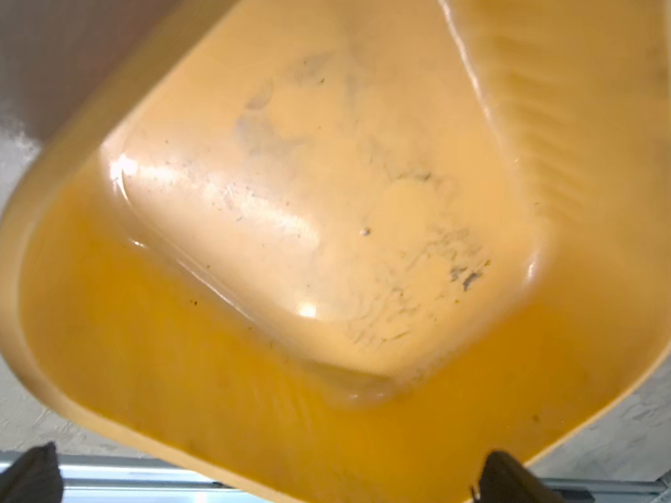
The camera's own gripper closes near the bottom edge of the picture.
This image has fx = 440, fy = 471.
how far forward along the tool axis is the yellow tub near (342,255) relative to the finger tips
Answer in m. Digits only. 0.099
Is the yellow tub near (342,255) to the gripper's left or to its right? right
